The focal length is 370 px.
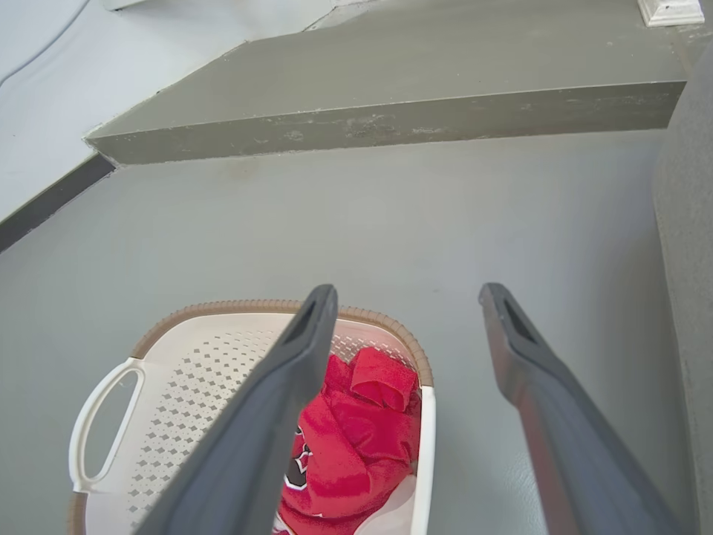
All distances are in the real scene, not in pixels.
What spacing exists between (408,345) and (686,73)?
473 mm

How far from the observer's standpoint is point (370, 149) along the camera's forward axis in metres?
0.588

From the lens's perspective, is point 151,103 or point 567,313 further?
point 151,103

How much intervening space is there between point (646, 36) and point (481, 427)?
53.7cm

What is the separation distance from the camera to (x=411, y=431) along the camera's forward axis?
0.299 m

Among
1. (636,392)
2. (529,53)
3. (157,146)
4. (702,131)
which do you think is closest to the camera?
(702,131)

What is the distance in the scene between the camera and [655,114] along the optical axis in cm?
42.3

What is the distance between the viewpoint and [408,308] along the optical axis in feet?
1.414

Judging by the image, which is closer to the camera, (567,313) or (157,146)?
(567,313)

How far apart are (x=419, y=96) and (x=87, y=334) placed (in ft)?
2.005

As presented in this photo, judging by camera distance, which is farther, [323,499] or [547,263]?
[547,263]

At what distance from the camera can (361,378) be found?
1.018ft

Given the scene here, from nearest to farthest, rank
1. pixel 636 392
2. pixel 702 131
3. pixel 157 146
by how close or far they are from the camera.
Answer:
pixel 702 131, pixel 636 392, pixel 157 146

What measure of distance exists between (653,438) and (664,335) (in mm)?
100

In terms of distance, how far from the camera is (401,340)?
0.273m

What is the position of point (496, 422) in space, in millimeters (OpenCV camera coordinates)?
(136, 151, 341)

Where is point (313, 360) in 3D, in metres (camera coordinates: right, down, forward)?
(-0.010, 0.022, 0.088)

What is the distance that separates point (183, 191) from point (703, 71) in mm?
726

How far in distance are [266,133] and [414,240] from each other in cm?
33.0

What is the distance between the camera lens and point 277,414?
73 millimetres

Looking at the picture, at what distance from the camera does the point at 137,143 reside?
0.729 metres

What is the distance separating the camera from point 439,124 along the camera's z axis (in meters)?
0.523

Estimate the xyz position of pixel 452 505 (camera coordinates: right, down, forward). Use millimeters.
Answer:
(87, 216, 319)
